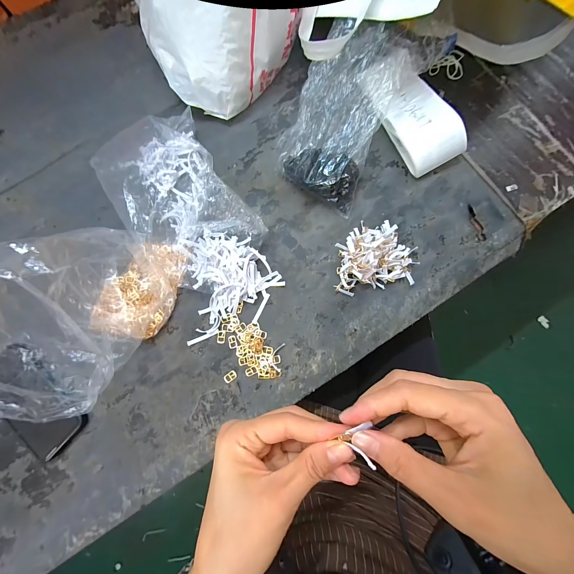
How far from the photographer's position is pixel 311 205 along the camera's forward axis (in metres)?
0.410

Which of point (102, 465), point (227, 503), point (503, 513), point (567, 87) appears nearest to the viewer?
point (503, 513)

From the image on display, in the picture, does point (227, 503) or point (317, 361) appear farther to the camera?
point (317, 361)

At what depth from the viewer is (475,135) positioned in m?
0.401

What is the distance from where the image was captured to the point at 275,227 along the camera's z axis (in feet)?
1.333

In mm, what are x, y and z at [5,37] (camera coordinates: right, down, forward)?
(-540, -478, 480)

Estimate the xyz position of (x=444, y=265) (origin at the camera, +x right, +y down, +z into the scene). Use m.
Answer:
(0.240, -0.033, 0.381)

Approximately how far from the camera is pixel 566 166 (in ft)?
1.257

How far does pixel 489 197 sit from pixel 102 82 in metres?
0.706

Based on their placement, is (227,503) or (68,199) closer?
(227,503)

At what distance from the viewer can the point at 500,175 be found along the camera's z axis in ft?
1.253

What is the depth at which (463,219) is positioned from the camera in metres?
0.390

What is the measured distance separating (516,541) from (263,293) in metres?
0.322

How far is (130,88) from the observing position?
0.469 meters

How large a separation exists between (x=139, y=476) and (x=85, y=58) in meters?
0.739

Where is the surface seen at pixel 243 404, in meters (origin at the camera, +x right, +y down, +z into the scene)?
(-0.062, 0.169, 0.359)

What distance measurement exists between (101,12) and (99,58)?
0.343 ft

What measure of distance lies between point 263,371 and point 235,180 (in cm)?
31.1

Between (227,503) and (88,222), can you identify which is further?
(88,222)

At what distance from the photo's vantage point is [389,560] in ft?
0.902

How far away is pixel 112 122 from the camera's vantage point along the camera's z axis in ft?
1.494

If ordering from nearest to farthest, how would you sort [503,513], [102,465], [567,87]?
[503,513]
[102,465]
[567,87]

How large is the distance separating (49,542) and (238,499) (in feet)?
1.364
